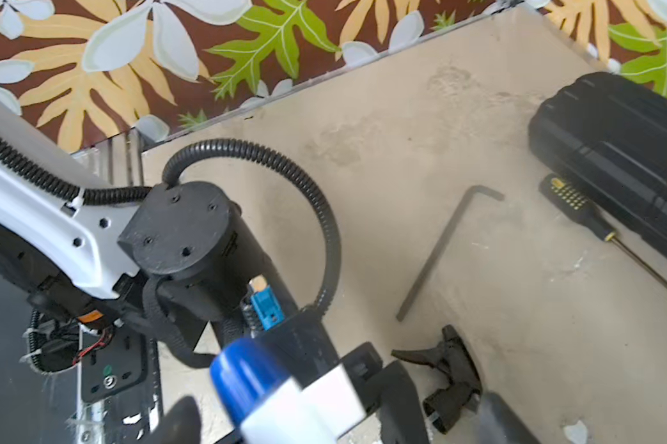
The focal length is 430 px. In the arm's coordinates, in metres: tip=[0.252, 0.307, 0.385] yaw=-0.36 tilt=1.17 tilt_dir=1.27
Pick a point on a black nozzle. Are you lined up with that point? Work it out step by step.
Black nozzle: at (447, 381)
Spot straight below the gripper: (340, 426)
Error right in the image: about 0.066 m
Error up in the image: about 0.111 m
Image right, in the arm's axes = (cos(yaw), sin(yaw)) = (cos(-0.36), sin(-0.36)) = (0.936, -0.352)
Image up, in the arm's axes = (-sin(yaw), cos(yaw)) = (0.352, 0.936)
Move = error right * image right + error up * image up = 0.066 * (0.936, -0.352) + 0.111 * (0.352, 0.936) = (0.101, 0.081) m
Goal = tip + move = (0.252, 0.307) + (0.101, 0.081) = (0.353, 0.388) m
Length of the move = sqrt(0.101^2 + 0.081^2) = 0.129 m
Lined up (within 0.02 m)? 0.129 >= 0.02, so no
